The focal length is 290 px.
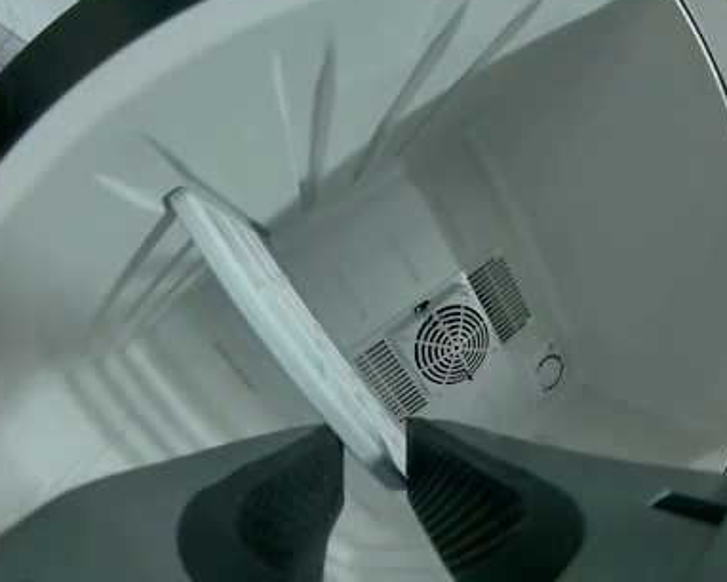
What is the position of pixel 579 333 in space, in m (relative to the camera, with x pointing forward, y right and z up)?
(0.284, 0.248, -0.051)

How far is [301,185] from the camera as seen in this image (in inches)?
5.52

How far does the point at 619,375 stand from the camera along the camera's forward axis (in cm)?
25.4

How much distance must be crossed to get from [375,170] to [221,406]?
9.80 inches

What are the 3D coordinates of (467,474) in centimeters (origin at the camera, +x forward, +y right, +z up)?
(6.5, 2.6, -4.8)

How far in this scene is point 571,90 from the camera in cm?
14.3

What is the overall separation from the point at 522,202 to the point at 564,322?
15.2cm

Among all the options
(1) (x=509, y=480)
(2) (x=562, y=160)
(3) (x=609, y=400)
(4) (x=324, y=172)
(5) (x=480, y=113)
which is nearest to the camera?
(1) (x=509, y=480)

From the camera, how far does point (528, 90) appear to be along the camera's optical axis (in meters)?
0.170

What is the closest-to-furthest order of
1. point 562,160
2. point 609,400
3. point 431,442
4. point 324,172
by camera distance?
point 431,442 < point 324,172 < point 562,160 < point 609,400

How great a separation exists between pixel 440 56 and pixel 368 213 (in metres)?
0.172

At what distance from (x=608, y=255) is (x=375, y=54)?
0.824 feet

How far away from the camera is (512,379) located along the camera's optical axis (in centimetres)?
30.0

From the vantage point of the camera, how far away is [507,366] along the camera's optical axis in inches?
11.66

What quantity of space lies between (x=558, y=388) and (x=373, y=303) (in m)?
0.270

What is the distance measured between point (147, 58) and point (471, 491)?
0.365ft

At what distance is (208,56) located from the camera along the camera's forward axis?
35 mm

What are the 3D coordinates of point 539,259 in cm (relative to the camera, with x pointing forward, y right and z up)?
(27.7, 18.8, 3.2)

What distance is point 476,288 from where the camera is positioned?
0.277 meters

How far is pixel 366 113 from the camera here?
0.097 metres

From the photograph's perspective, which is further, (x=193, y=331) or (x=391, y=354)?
(x=391, y=354)

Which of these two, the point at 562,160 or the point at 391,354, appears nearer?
the point at 562,160

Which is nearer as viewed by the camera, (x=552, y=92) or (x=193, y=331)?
(x=552, y=92)
